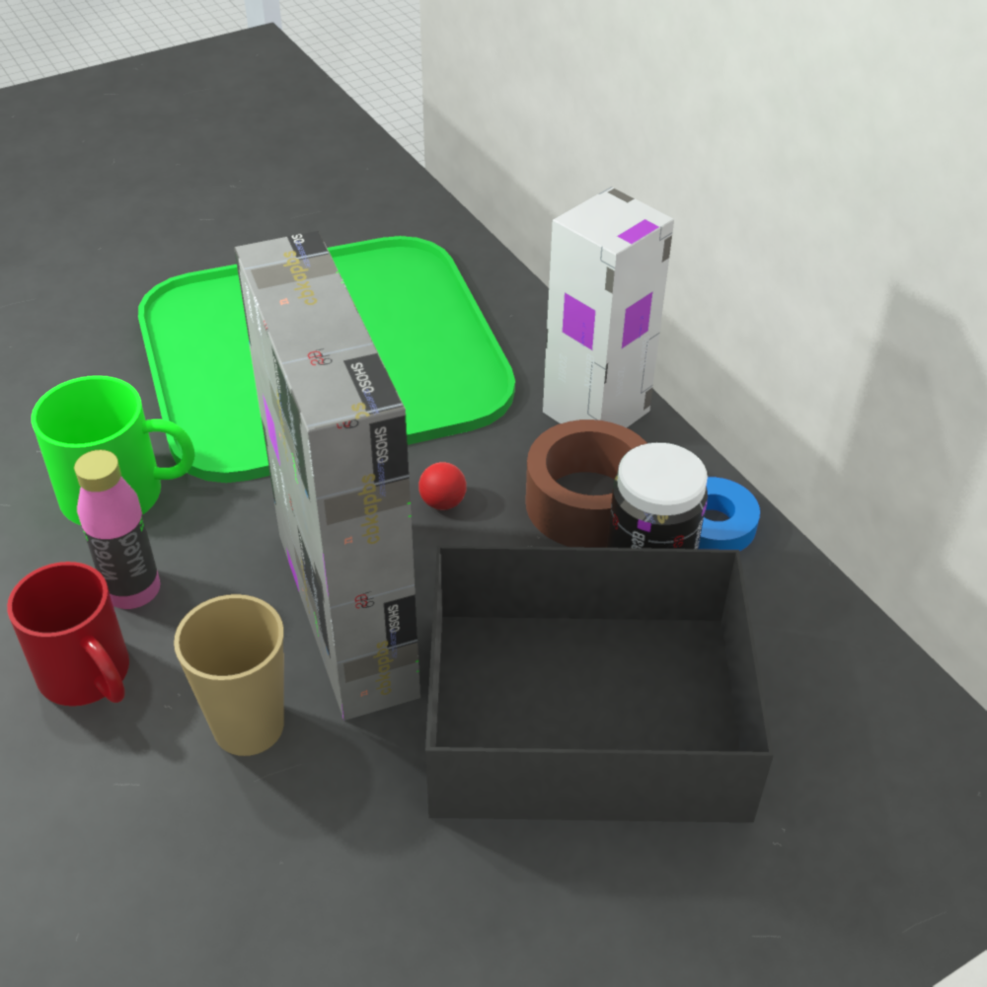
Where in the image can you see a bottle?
(115, 531)

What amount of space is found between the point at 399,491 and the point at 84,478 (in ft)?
0.865

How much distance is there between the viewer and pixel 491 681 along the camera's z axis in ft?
3.132

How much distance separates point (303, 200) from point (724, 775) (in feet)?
2.769

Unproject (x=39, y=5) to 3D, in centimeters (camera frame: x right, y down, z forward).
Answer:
(-115.0, -123.7, 325.9)

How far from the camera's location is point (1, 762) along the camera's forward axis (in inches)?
35.62

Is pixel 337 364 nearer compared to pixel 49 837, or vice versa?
pixel 337 364

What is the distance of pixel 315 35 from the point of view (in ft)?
10.371

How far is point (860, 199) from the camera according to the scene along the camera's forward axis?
1193 millimetres

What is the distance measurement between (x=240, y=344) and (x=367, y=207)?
26.4 cm

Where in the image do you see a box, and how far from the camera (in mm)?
(605, 309), 1032 mm

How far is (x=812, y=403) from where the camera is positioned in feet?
4.487

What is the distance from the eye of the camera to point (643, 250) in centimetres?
101.6

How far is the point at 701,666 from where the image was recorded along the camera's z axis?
3.170ft

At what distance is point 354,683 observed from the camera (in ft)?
2.972

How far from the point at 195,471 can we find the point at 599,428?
34.7cm

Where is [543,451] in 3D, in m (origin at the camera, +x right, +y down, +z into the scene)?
(0.041, -0.035, 1.064)

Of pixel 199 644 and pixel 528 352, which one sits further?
pixel 528 352

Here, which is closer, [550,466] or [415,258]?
[550,466]
